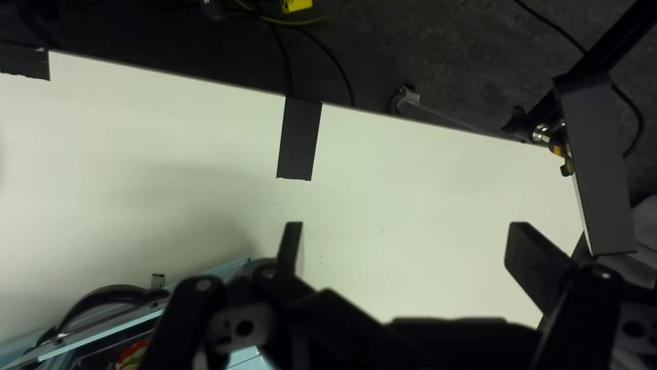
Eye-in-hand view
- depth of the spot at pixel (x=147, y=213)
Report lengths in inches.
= 20.1
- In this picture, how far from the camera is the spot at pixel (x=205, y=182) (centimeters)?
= 50.9
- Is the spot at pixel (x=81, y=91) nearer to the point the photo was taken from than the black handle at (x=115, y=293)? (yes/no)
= No.
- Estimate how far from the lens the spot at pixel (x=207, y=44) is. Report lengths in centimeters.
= 114.1
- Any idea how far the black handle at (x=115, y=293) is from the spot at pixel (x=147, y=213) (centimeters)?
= 16.0
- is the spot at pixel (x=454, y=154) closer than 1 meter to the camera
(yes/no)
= Yes.
